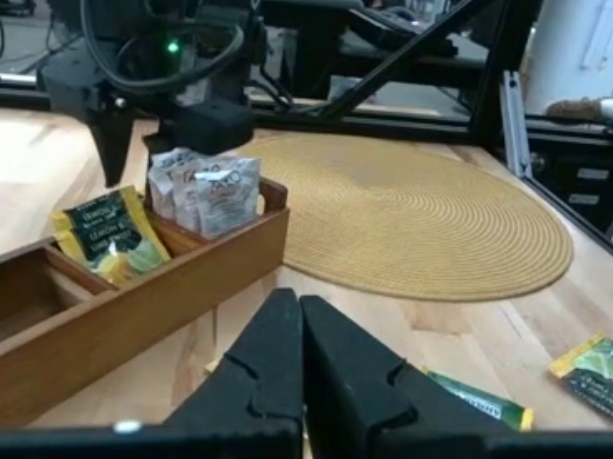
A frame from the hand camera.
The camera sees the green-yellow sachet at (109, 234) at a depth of 34 cm.
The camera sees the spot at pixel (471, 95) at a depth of 84 cm.
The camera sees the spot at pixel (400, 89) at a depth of 87 cm.
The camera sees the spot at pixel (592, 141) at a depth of 90 cm.
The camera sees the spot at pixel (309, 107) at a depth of 76 cm.
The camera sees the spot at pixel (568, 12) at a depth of 334 cm.
